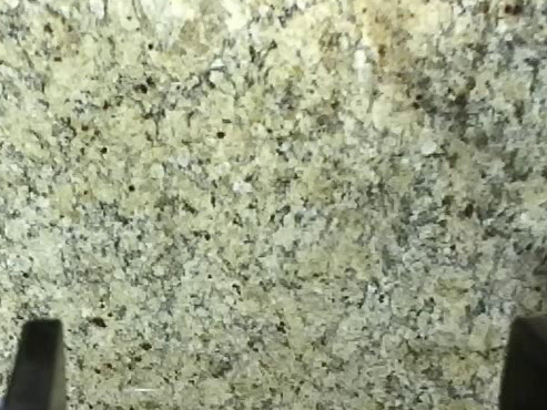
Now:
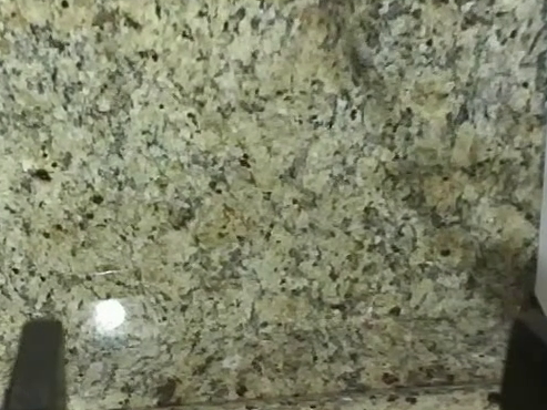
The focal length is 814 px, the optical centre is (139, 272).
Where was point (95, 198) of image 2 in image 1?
[143, 343]
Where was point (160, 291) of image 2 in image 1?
out of view
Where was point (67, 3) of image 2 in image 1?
[132, 185]
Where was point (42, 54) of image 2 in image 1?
[107, 223]
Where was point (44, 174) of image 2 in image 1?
[100, 319]
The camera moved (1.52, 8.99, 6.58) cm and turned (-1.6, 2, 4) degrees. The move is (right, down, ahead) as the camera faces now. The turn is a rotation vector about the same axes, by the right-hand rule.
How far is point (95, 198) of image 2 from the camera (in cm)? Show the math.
In image 1: (143, 343)
Lens distortion: small
With the camera's turn undone = (143, 343) rotated by (1.6, -2, -4) degrees = (119, 321)
Parallax in y = 321 - 198 = 123 px
Pixels from centre = 321 - 272 = 49 px
Depth = (focal length * move down - pixels from centre * move ahead) / parallax = (814 * 8.99 - 49 * 6.58) / 123 = (7317.86 - 322.42) / 123 = 6995.44 / 123 = 56.9 cm
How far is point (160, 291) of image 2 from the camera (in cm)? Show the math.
In image 1: out of view, so can't triangulate
Depth by eye ≈ 60.2 cm
